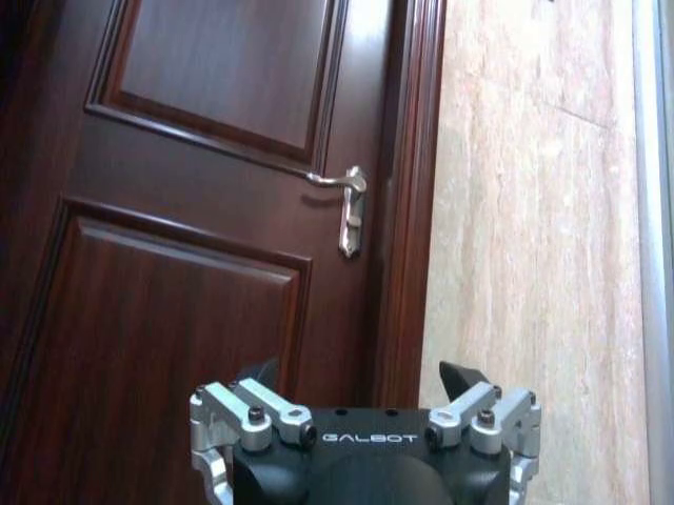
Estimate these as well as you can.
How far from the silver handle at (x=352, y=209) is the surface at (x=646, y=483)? Best guess: 653 millimeters.
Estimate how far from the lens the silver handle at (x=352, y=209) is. It's about 687 millimeters away.
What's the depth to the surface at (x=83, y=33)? Maybe 626 millimeters.
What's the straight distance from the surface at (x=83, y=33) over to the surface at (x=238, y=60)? The distance is about 274 millimeters.
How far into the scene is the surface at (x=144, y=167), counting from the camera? The depth is 617 millimeters.
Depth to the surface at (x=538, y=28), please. Depth: 747 millimeters.
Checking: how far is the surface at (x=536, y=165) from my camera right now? Approximately 688 millimeters.
